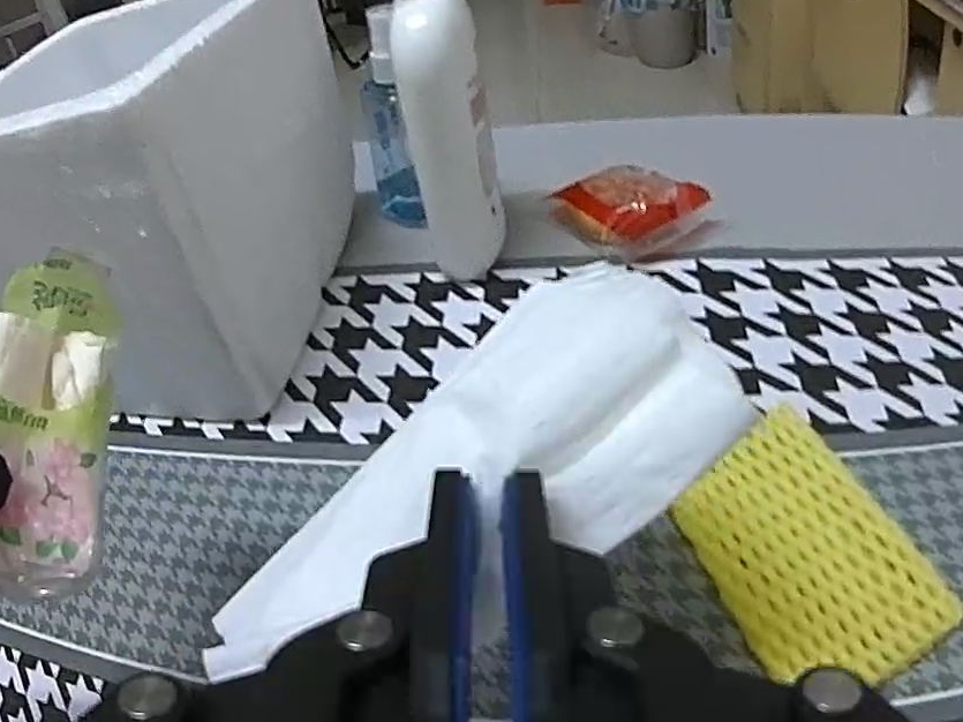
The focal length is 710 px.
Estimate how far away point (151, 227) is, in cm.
23.6
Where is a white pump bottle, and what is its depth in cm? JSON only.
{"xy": [443, 112], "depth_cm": 30.8}
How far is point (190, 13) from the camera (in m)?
0.34
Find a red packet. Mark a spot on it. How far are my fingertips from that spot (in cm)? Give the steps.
Where the fingertips would meet: at (490, 503), depth ≈ 12.9 cm
Red packet: at (627, 204), depth ≈ 35.9 cm
Ahead = object depth − fingertip depth = 35.9 − 12.9 = 23.0 cm
Right of the fingertips ≈ 7.3 cm
Down from the fingertips ≈ -9.0 cm
Straight-line distance = √(ahead² + right² + down²) = √(23.0² + 7.3² + (-9.0)²) = 25.8 cm
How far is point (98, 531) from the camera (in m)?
0.16
